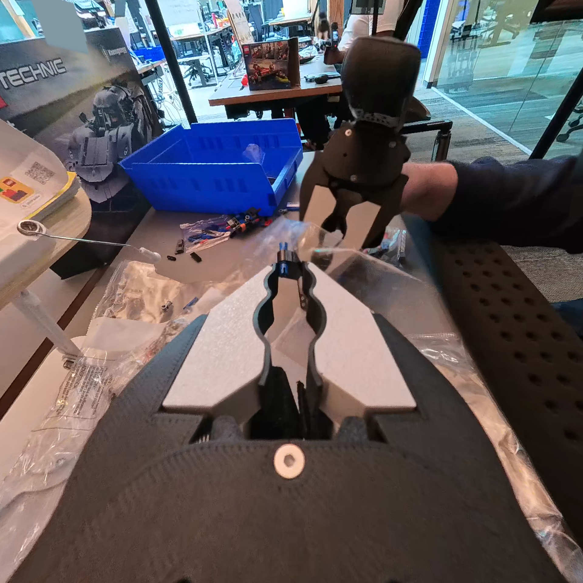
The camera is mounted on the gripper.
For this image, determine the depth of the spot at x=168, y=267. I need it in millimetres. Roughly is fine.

397 millimetres

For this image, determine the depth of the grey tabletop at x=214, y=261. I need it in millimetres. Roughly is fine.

394 millimetres

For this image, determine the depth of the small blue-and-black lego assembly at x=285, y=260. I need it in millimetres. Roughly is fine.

139 millimetres

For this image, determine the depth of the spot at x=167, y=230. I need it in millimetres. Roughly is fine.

468 millimetres

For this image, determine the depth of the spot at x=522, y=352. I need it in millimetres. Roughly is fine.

229 millimetres

